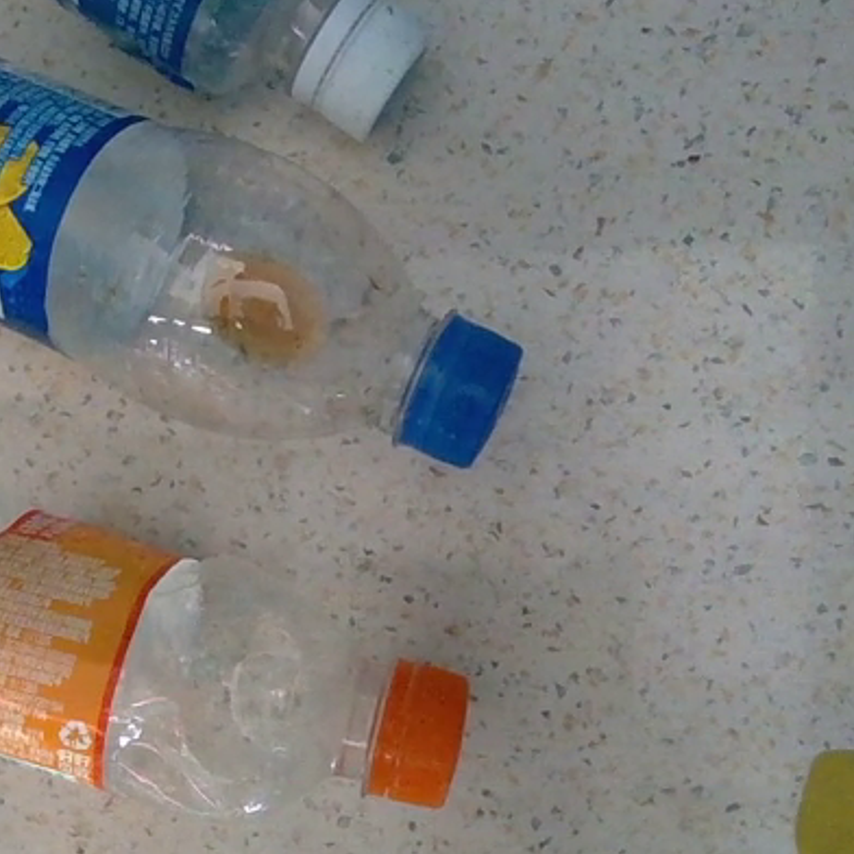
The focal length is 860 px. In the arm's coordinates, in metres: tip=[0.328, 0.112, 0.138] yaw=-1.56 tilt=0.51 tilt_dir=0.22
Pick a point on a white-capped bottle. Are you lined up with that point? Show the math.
White-capped bottle: pixel (227, 3)
Spot straight below the gripper: (422, 652)
Offset right in the image ≈ -0.038 m
Offset up in the image ≈ 0.142 m
Image right, in the arm's axes = (cos(yaw), sin(yaw)) = (cos(-1.56), sin(-1.56)) = (0.011, -1.000)
Image up, in the arm's axes = (-sin(yaw), cos(yaw)) = (1.000, 0.011)
Move = offset right × image right + offset up × image up = -0.038 × (0.011, -1.000) + 0.142 × (1.000, 0.011) = (0.142, 0.040) m
New position = tip + move = (0.328, 0.112) + (0.142, 0.040) = (0.470, 0.152) m
Distance to move = √(0.142² + 0.040²) = 0.148 m
Lined up (within 0.02 m)? 0.148 ≥ 0.02, so no
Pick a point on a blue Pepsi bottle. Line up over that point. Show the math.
Blue Pepsi bottle: pixel (96, 232)
Spot straight below the gripper: (422, 652)
Offset right in the image ≈ -0.061 m
Offset up in the image ≈ 0.088 m
Image right, in the arm's axes = (cos(yaw), sin(yaw)) = (cos(-1.56), sin(-1.56)) = (0.011, -1.000)
Image up, in the arm's axes = (-sin(yaw), cos(yaw)) = (1.000, 0.011)
Move = offset right × image right + offset up × image up = -0.061 × (0.011, -1.000) + 0.088 × (1.000, 0.011) = (0.087, 0.062) m
New position = tip + move = (0.328, 0.112) + (0.087, 0.062) = (0.415, 0.174) m
Distance to move = √(0.087² + 0.062²) = 0.107 m
Lined up before moving (within 0.02 m)? 0.107 ≥ 0.02, so no
